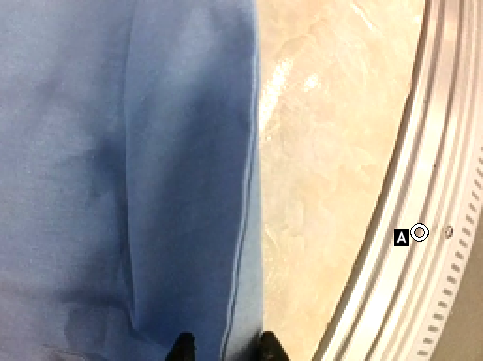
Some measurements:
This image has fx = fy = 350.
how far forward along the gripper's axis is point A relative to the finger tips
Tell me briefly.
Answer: 11.8 centimetres forward.
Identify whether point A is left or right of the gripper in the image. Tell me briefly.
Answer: My answer: right.
